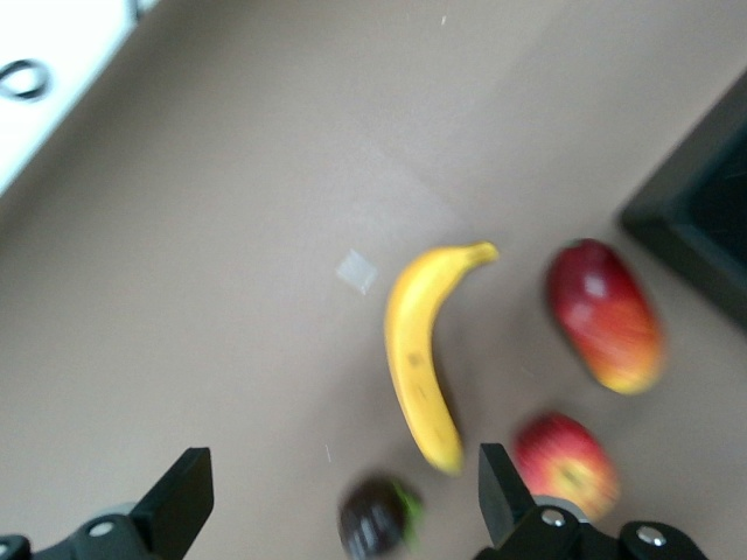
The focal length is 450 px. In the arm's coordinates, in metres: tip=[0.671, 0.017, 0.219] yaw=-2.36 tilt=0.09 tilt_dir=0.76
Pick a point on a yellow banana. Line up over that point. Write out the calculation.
Yellow banana: pixel (423, 351)
Going straight down, the gripper lands at: (386, 343)
Error right in the picture: about 0.028 m
Error up in the picture: about -0.007 m
Picture right, in the arm's axes = (cos(yaw), sin(yaw)) = (cos(-2.36), sin(-2.36)) = (-0.710, -0.704)
Picture up, in the arm's axes = (-sin(yaw), cos(yaw)) = (0.704, -0.710)
Move = error right * picture right + error up * picture up = 0.028 * (-0.710, -0.704) + (-0.007) * (0.704, -0.710) = (-0.025, -0.015) m
Goal = tip + move = (0.671, 0.017) + (-0.025, -0.015) = (0.646, 0.002) m
Distance to move = sqrt((-0.025)^2 + (-0.015)^2) = 0.029 m
Lined up to begin with (within 0.02 m)? 0.029 >= 0.02, so no
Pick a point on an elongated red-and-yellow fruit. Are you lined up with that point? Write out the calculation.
Elongated red-and-yellow fruit: pixel (604, 315)
Going straight down, the gripper lands at: (386, 343)
Error right in the picture: about 0.159 m
Error up in the picture: about 0.023 m
Picture right, in the arm's axes = (cos(yaw), sin(yaw)) = (cos(-2.36), sin(-2.36)) = (-0.710, -0.704)
Picture up, in the arm's axes = (-sin(yaw), cos(yaw)) = (0.704, -0.710)
Move = error right * picture right + error up * picture up = 0.159 * (-0.710, -0.704) + 0.023 * (0.704, -0.710) = (-0.097, -0.128) m
Goal = tip + move = (0.671, 0.017) + (-0.097, -0.128) = (0.574, -0.111) m
Distance to move = sqrt((-0.097)^2 + (-0.128)^2) = 0.161 m
Lined up (within 0.02 m)? 0.161 >= 0.02, so no
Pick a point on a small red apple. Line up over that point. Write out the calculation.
Small red apple: pixel (565, 462)
Going straight down, the gripper lands at: (386, 343)
Error right in the picture: about 0.132 m
Error up in the picture: about -0.086 m
Picture right, in the arm's axes = (cos(yaw), sin(yaw)) = (cos(-2.36), sin(-2.36)) = (-0.710, -0.704)
Picture up, in the arm's axes = (-sin(yaw), cos(yaw)) = (0.704, -0.710)
Move = error right * picture right + error up * picture up = 0.132 * (-0.710, -0.704) + (-0.086) * (0.704, -0.710) = (-0.154, -0.032) m
Goal = tip + move = (0.671, 0.017) + (-0.154, -0.032) = (0.517, -0.015) m
Distance to move = sqrt((-0.154)^2 + (-0.032)^2) = 0.157 m
Lined up to begin with (within 0.02 m)? 0.157 >= 0.02, so no
